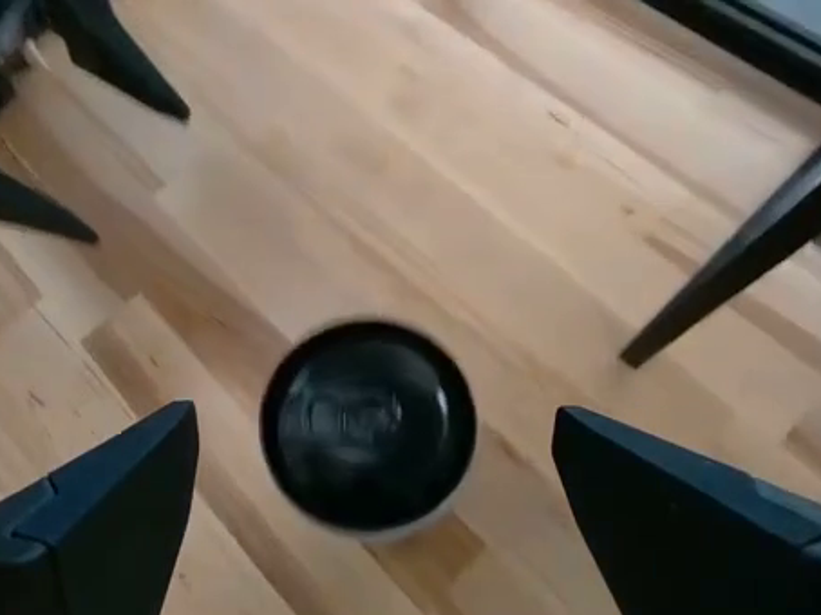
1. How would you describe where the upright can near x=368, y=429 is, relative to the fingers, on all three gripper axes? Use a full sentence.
Getting the fingertips onto the upright can near x=368, y=429 requires moving 0.1 in left, 0.8 in down and 1.3 in forward.
